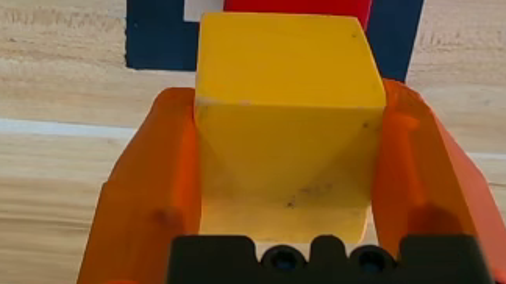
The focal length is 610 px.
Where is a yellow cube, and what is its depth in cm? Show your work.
Location: (291, 94)
Edges: (196, 123), (378, 132)
Apparent size = sqrt((378 - 196)^2 + (132 - 123)^2) = 182 px
Actual size ≈ 3.7 cm
Distance = focal length * actual size / apparent size = 610 * 3.7 / 182 = 12.4 cm
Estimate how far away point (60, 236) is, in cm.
26.3
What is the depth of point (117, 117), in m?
0.233
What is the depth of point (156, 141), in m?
0.117
